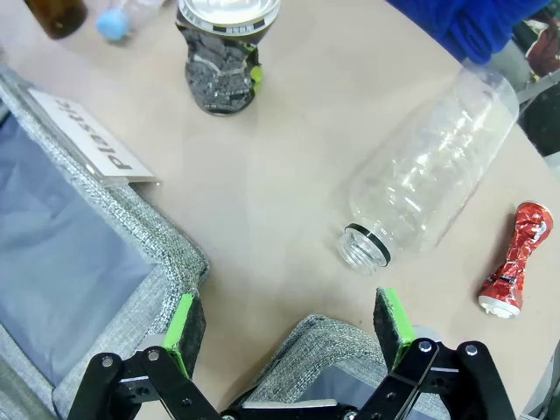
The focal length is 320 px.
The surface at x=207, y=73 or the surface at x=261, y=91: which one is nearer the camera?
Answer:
the surface at x=207, y=73
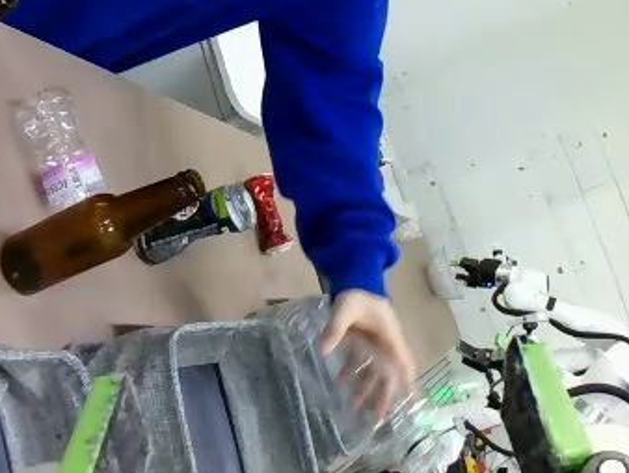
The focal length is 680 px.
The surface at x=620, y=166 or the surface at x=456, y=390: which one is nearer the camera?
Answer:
the surface at x=456, y=390
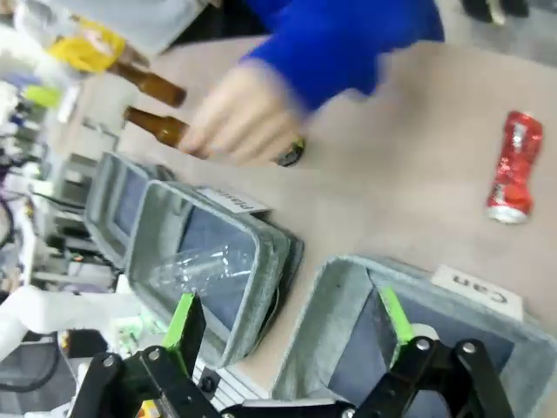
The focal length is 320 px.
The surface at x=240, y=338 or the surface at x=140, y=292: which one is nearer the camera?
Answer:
the surface at x=240, y=338
